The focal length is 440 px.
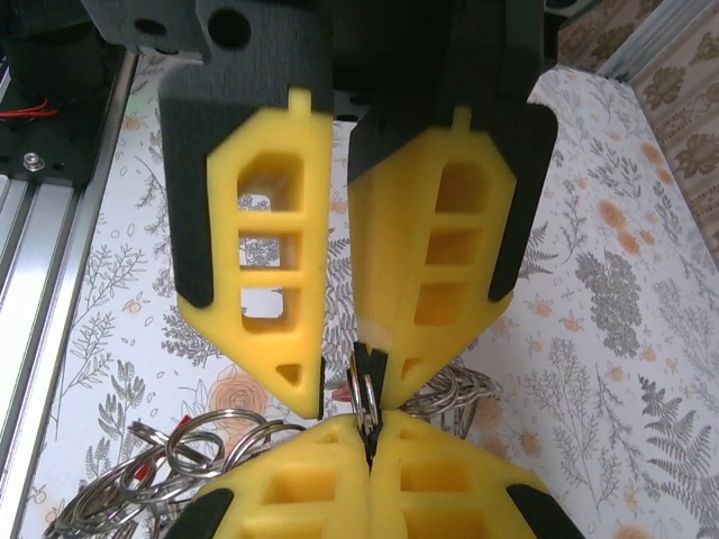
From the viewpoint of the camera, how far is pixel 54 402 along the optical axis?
10.69 inches

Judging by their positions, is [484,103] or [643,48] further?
[643,48]

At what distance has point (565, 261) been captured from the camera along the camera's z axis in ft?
1.563

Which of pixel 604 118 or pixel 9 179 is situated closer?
pixel 9 179

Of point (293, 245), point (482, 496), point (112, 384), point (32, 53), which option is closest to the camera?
point (482, 496)

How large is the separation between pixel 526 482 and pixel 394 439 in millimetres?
23

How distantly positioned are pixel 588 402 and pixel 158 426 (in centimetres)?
36.2

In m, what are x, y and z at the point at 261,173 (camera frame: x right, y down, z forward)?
(-0.019, -0.018, 0.081)

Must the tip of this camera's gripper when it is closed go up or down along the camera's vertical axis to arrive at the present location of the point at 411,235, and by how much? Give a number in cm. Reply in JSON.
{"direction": "up", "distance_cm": 4.2}

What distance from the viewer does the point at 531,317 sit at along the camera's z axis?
426mm

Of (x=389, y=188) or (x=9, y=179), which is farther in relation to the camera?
(x=9, y=179)

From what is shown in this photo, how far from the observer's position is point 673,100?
0.685 m

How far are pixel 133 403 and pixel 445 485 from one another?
27.4 centimetres

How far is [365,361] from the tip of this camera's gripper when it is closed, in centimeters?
1.6

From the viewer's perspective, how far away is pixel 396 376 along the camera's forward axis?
9.3 cm

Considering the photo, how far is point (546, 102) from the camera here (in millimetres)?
606

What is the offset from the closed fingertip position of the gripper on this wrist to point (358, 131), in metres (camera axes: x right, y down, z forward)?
(-0.002, -0.072, 0.023)

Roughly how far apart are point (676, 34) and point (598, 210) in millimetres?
393

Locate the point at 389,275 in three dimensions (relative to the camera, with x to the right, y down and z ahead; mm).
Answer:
(6, 1, 92)

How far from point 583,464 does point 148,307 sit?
0.375 metres

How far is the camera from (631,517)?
1.195 feet

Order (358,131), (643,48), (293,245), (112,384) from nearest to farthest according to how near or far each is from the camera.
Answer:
(293,245)
(358,131)
(112,384)
(643,48)

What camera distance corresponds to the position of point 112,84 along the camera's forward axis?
0.385 metres

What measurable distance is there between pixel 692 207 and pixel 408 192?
2.420ft

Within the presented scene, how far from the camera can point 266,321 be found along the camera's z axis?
0.086 metres

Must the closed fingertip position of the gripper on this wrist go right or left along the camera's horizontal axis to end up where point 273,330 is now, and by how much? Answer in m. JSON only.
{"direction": "left", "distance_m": 0.018}

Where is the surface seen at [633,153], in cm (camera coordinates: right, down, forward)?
(38.7, -16.6, 62.2)
